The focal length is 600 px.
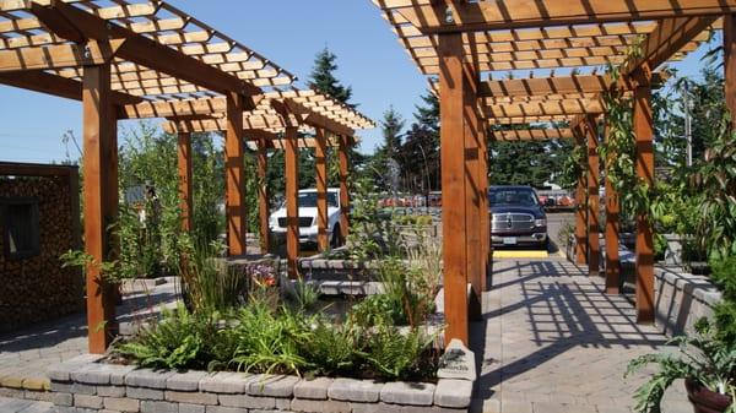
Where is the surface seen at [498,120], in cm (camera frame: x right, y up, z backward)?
(233, 153, -1062)

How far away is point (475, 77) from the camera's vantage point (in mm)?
7160

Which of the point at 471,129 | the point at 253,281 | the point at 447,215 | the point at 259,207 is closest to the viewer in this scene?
the point at 447,215

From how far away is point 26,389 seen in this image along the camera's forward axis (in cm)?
470

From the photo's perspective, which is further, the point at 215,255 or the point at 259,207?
the point at 259,207

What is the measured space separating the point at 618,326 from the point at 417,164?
28.3 m

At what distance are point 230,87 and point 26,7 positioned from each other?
2.73 metres

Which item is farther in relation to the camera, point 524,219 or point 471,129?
point 524,219

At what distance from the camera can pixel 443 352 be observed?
465 cm

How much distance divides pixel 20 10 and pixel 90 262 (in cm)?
230

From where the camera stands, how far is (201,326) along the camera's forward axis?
4.60 meters

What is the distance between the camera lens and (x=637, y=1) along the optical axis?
14.6 feet

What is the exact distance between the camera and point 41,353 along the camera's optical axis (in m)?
5.57

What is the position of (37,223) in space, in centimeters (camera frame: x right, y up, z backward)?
(-389, -20, -700)

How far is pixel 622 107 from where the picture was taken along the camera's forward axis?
6.33 meters

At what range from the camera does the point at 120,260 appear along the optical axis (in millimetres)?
5277

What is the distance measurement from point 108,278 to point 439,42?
336 centimetres

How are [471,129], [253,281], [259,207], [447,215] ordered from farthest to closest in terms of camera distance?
[259,207] → [471,129] → [253,281] → [447,215]

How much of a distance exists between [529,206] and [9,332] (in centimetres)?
1106

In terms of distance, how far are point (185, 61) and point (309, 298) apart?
299 centimetres

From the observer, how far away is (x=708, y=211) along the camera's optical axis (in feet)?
12.5

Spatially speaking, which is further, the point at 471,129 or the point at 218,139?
the point at 218,139

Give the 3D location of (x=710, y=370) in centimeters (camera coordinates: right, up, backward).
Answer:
(200, -96, -347)
